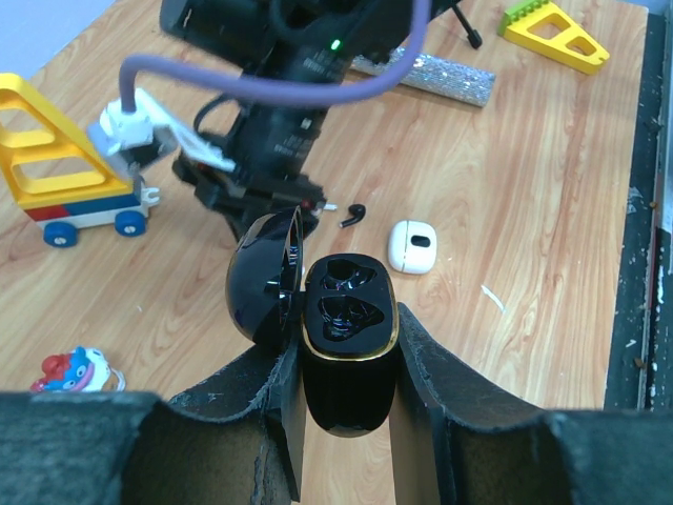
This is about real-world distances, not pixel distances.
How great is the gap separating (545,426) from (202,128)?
21.22 inches

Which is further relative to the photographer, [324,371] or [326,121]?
[326,121]

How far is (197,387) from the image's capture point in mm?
81

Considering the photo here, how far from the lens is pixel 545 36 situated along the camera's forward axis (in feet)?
1.977

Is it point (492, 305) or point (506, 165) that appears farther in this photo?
point (506, 165)

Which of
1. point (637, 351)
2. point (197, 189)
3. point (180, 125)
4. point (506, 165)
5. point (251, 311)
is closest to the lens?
point (251, 311)

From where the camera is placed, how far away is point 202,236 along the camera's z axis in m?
0.455

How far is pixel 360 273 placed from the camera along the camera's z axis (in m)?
0.125

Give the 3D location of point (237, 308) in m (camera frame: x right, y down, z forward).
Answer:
(-0.020, 0.012, 0.095)

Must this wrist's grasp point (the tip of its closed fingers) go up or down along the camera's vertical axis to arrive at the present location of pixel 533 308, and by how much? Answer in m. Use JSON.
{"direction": "down", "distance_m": 0.034}

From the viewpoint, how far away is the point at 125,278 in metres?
0.432

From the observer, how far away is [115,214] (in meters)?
0.440

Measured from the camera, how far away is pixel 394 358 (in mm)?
102

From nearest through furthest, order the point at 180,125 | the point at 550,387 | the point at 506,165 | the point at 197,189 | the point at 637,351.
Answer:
the point at 180,125, the point at 197,189, the point at 550,387, the point at 637,351, the point at 506,165

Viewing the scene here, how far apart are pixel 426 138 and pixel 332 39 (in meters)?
0.267

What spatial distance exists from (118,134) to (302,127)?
0.376 ft

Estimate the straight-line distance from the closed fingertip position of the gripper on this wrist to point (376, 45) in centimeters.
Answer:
19.3

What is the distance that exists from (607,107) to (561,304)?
0.290m

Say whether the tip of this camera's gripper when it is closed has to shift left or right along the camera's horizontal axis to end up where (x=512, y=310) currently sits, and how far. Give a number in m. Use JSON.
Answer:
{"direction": "right", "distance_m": 0.159}

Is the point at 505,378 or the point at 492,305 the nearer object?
the point at 505,378

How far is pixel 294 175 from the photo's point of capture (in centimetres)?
33.5

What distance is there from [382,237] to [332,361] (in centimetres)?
36.4

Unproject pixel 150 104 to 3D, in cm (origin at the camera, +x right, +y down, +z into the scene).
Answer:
(-11.0, -8.7, 27.3)

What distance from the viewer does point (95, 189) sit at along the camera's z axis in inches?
16.15

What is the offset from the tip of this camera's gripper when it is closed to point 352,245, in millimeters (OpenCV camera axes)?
(12, -26, 300)

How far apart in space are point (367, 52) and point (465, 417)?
0.260 metres

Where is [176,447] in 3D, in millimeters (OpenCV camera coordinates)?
(-14, 17, 41)
